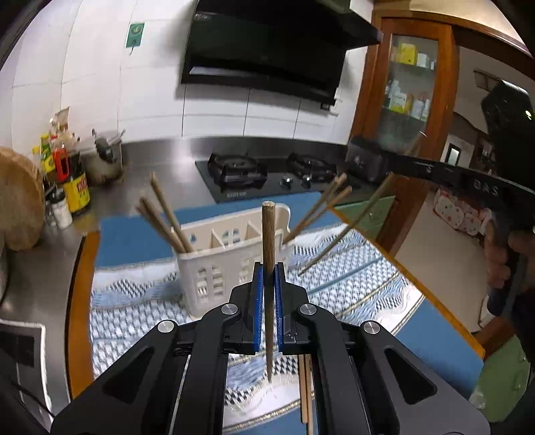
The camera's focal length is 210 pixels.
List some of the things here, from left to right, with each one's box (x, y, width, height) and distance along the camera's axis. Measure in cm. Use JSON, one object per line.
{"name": "metal cooking pot", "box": [80, 129, 45, 56], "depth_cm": 51.4}
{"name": "black gas stove", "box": [195, 153, 142, 49], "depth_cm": 79.5}

